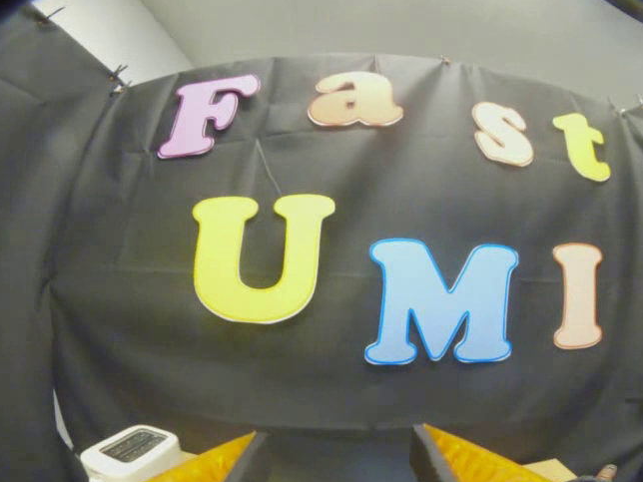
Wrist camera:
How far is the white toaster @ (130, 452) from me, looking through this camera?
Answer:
394 mm
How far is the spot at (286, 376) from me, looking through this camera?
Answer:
647 mm
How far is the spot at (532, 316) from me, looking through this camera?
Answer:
623 mm
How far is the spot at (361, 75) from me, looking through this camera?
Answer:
831 mm
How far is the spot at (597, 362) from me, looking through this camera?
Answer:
561 mm
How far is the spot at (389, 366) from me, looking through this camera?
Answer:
635 mm
